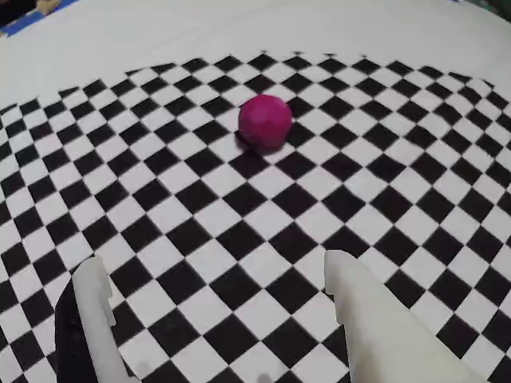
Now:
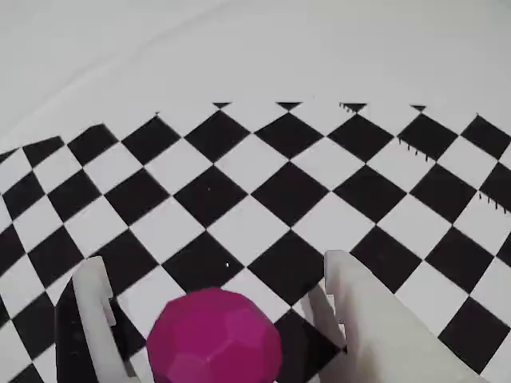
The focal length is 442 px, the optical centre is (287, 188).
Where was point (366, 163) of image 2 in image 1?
[333, 74]
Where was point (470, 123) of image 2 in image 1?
[391, 62]
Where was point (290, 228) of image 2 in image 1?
[297, 94]
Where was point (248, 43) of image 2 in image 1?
[277, 26]
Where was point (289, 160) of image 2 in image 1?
[297, 72]
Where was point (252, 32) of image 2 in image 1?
[279, 20]
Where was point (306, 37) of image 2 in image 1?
[308, 24]
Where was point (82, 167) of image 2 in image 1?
[191, 73]
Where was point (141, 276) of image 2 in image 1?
[228, 109]
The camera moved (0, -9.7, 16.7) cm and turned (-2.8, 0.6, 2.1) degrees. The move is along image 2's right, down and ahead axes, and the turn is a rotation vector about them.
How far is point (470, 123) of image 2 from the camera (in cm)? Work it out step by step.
Same point in image 1: (391, 62)
Lens distortion: too large to triangulate
Estimated depth ≈ 17.3 cm
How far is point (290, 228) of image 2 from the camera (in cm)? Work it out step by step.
Same point in image 1: (297, 94)
Lens distortion: small
With the camera's turn undone = (297, 94) rotated by (2.8, -0.6, -2.1) degrees = (289, 71)
Parallax in y = 71 - 228 = -157 px
Pixels from centre = 71 - 188 = -117 px
Depth = (focal length · move down - pixels from centre · move ahead) / parallax = (442 · (-9.7) - (-117) · 16.7) / (-157) = (-4287.4 - (-1953.9)) / (-157) = -2333.5 / (-157) = 14.9 cm
